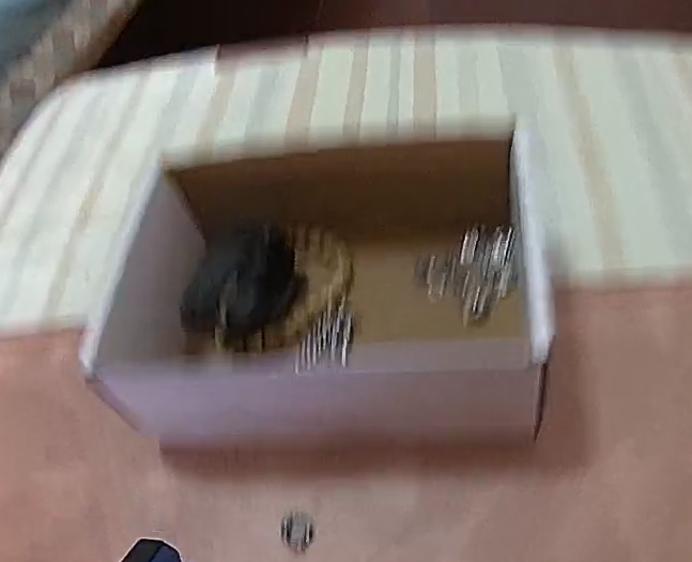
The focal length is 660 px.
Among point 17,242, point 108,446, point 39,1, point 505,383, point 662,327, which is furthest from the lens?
point 39,1

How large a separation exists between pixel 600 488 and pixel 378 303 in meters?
0.138

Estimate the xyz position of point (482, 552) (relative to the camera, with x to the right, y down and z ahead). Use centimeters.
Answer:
(5.2, 10.7, 24.0)

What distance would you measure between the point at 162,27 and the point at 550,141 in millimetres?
1405

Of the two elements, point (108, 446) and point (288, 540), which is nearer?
point (288, 540)

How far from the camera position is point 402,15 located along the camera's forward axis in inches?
52.37

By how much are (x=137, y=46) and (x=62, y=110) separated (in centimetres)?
109.4

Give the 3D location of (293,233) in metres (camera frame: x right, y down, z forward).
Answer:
(-0.028, -0.025, 0.349)

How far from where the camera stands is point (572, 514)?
24.1cm

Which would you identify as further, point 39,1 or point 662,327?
point 39,1

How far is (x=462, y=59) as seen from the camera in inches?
17.20

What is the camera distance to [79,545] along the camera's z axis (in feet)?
0.914

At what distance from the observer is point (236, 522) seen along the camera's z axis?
270 mm

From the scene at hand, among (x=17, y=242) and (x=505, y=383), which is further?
(x=17, y=242)

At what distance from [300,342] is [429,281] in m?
0.070

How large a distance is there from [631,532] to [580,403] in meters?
0.062

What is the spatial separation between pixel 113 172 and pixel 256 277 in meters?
0.188

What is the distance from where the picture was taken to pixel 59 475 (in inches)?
11.97

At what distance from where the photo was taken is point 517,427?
0.258 metres

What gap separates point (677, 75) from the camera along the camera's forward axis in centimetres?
39.3

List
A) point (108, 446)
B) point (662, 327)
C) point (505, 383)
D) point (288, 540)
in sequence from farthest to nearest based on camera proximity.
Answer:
point (108, 446) → point (662, 327) → point (288, 540) → point (505, 383)

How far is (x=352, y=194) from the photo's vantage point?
324 millimetres

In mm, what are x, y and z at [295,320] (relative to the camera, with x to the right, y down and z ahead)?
(-24, 19, 318)
